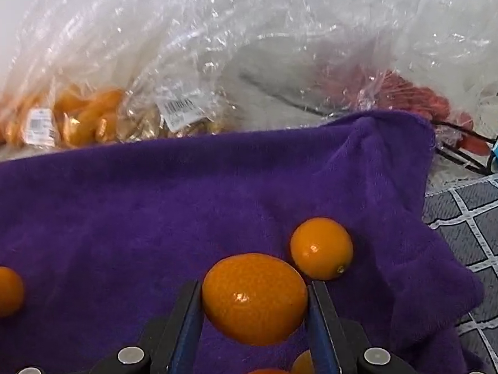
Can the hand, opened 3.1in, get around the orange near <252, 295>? yep
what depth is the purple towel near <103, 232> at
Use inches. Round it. 9in
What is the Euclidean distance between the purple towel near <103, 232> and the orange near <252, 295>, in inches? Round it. 6in
